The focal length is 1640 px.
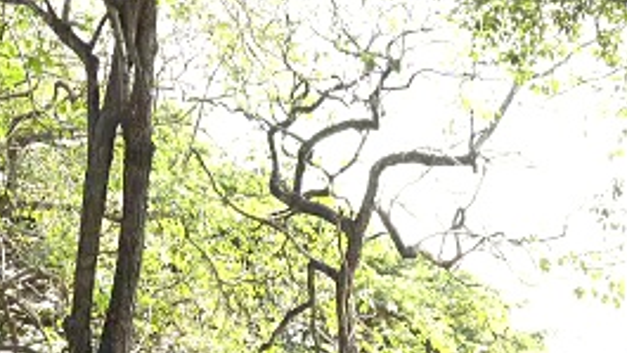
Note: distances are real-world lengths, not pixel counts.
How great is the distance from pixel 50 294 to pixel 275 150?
5.00 metres

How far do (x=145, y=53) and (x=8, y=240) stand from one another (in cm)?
736

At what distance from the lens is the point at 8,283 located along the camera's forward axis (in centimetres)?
2158

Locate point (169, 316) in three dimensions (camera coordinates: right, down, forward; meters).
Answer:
(-1.89, 1.82, 21.55)

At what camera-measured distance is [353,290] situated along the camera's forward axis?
2035 centimetres

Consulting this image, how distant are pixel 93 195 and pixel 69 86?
459 cm

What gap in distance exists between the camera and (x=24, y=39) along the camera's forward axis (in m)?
19.6

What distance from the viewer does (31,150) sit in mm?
20453

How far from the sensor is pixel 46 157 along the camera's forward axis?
20156mm

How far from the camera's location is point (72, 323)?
47.3 feet

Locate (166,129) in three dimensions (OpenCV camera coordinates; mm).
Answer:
(-1893, -611, 21221)

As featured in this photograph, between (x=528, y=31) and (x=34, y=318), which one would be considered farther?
(x=34, y=318)

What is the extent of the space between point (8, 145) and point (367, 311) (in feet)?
17.7

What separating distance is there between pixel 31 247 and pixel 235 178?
3132 millimetres

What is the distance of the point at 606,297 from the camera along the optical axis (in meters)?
20.1

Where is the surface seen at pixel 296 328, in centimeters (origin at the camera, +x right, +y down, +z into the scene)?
(-26, 234, 2552)

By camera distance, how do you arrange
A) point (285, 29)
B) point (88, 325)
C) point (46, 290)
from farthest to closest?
1. point (46, 290)
2. point (285, 29)
3. point (88, 325)

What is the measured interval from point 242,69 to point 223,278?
316 cm

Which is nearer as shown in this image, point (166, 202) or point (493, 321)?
point (166, 202)

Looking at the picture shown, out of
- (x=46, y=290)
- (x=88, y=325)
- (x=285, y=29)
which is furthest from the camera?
(x=46, y=290)

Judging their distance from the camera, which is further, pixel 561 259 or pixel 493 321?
pixel 493 321

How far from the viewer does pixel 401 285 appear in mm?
23776

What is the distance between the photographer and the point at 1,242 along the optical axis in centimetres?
2002
